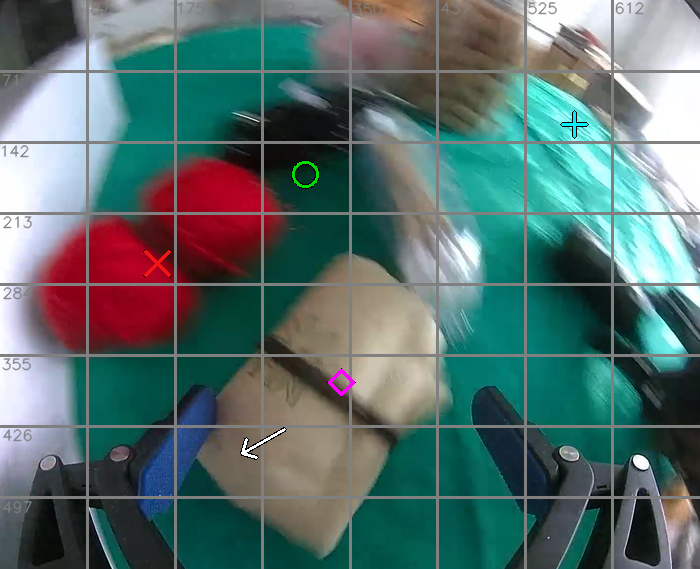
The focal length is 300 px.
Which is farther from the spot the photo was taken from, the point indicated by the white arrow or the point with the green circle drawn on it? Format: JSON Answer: {"estimate": "point with the green circle drawn on it"}
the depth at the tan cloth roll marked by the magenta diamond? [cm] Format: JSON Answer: {"estimate_cm": 9.6}
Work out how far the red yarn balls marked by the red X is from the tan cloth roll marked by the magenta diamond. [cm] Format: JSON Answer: {"estimate_cm": 8.3}
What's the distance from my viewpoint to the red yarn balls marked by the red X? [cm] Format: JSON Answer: {"estimate_cm": 10.0}
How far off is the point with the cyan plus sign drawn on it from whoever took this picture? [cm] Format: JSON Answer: {"estimate_cm": 34.7}
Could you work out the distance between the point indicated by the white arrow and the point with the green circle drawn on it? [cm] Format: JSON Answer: {"estimate_cm": 16.0}
